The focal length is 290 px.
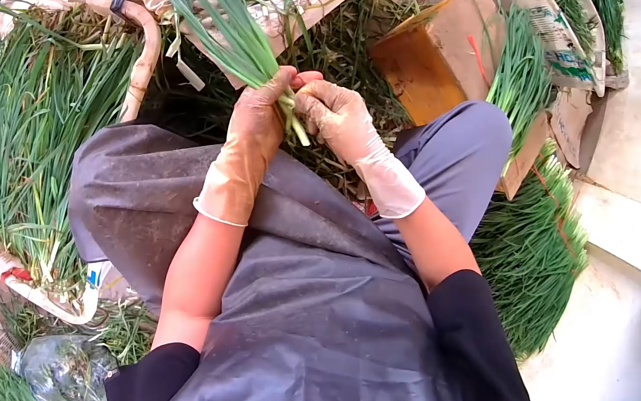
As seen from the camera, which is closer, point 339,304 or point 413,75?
point 339,304

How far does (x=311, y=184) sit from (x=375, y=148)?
178 mm

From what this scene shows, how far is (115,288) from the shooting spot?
782 mm

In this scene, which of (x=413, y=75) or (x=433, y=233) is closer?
(x=433, y=233)

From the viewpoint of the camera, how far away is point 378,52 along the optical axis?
0.716 m

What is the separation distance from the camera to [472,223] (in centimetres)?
43.9

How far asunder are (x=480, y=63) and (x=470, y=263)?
1.457ft

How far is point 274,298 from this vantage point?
11.82 inches

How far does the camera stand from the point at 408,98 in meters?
0.773

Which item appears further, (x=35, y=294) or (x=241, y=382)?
(x=35, y=294)

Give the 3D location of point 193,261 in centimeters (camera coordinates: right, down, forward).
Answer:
(-15.4, 7.7, 32.4)

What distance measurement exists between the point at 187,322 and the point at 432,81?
712 mm

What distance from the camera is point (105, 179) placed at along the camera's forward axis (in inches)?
10.19

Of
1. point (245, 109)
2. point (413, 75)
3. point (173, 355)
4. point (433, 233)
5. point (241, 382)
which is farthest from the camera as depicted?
point (413, 75)

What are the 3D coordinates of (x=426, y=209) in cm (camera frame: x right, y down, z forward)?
(13.4, 1.3, 34.5)

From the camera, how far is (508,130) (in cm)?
39.7

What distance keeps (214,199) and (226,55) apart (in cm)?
18.7

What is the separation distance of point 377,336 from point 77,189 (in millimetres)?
356

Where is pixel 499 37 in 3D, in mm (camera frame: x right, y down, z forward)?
(461, -379, 520)

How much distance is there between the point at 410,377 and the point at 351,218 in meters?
0.289

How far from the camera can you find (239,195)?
32.8cm

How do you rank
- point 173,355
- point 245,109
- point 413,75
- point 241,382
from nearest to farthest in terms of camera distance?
1. point 241,382
2. point 173,355
3. point 245,109
4. point 413,75

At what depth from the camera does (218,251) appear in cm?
33.0
